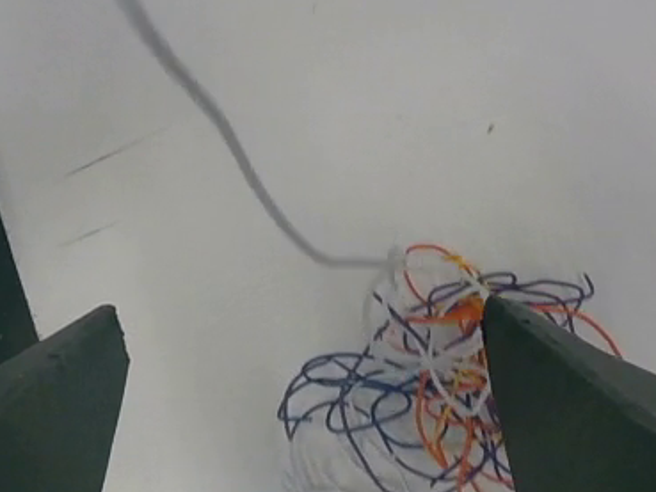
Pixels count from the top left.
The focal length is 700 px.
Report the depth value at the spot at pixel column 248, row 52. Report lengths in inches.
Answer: Roughly 16.2 in from the viewpoint.
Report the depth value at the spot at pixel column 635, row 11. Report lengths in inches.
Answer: Roughly 15.8 in from the viewpoint.
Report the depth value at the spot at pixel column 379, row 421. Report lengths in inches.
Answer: Roughly 13.5 in from the viewpoint.
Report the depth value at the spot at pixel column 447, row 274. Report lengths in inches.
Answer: Roughly 14.2 in from the viewpoint.
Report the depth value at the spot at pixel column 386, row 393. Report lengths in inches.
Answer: Roughly 13.6 in from the viewpoint.
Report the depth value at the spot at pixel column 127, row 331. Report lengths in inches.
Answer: Roughly 14.4 in from the viewpoint.
